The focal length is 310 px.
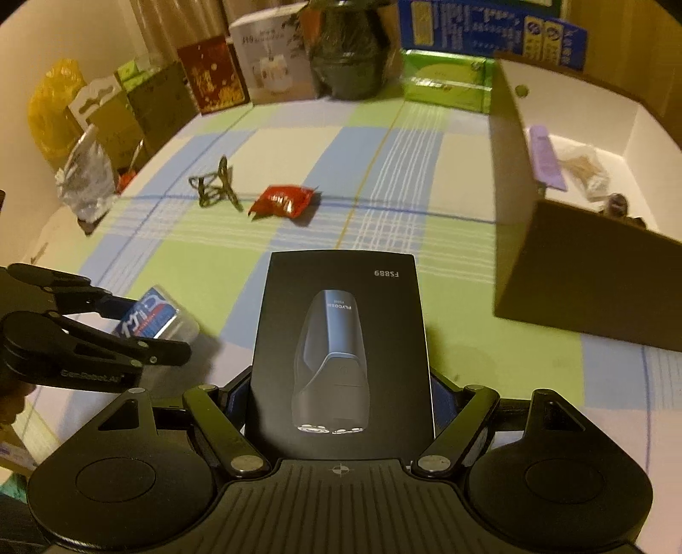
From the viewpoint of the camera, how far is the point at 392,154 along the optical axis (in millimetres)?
368

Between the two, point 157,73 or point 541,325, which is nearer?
point 541,325

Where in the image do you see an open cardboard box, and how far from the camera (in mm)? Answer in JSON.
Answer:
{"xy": [593, 273], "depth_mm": 153}

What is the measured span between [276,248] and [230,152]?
24.3cm

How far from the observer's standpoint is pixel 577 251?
146 mm

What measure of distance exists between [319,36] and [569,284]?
50.7 centimetres

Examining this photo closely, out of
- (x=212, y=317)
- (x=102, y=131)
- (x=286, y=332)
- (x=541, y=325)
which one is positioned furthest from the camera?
(x=102, y=131)

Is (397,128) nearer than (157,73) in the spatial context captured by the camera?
Yes

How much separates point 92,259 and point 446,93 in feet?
1.934

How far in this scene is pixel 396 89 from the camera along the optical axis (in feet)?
1.606

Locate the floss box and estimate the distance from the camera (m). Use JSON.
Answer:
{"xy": [154, 320], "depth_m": 0.210}

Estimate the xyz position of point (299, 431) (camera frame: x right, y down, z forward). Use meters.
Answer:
(-0.015, 0.049, 0.107)

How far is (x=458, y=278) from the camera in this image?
0.256 metres

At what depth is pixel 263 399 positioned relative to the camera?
0.375 ft

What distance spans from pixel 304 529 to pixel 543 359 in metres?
0.227

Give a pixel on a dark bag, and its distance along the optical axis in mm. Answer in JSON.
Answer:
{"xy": [345, 56], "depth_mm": 397}

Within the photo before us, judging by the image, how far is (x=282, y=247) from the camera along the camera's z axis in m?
0.305

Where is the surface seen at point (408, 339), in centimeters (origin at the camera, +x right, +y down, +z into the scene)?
(2.8, 1.8, 12.7)

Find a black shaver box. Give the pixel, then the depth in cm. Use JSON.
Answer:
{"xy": [343, 354], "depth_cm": 12.2}

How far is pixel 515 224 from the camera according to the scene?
0.188m

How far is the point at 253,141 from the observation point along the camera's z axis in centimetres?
44.5
